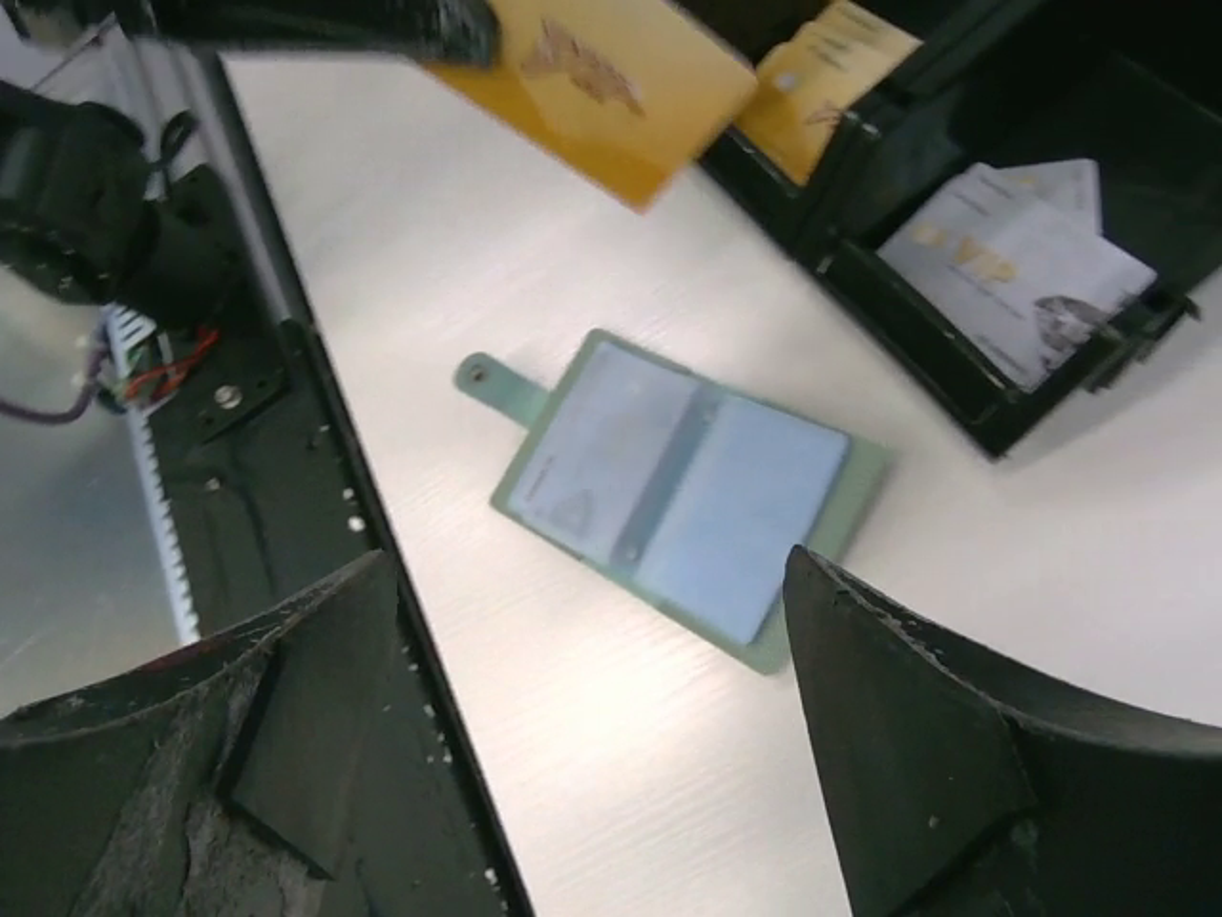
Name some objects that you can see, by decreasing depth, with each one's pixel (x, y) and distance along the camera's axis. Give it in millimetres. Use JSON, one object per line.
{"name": "yellow card", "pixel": [808, 81], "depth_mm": 364}
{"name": "black box", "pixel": [1135, 88], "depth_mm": 315}
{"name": "white card", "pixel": [1072, 188], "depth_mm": 310}
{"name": "white card", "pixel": [1022, 277], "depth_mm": 306}
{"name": "yellow card", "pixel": [627, 94], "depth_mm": 193}

